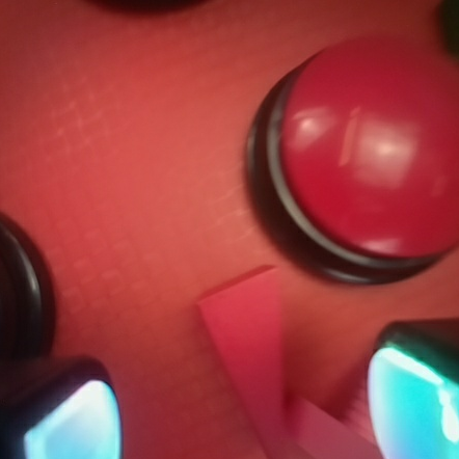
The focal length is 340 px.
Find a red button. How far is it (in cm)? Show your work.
Pixel: (387, 144)
Edges: (387, 38), (387, 257)
Size in the image = 257 - 38 = 219 px
Actual size ≈ 6.8 cm
Depth = focal length * actual size / size in the image = 340 * 6.8 / 219 = 10.6 cm
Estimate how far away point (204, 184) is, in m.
0.128
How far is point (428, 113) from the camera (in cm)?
9.8
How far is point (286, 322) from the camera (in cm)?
12.7
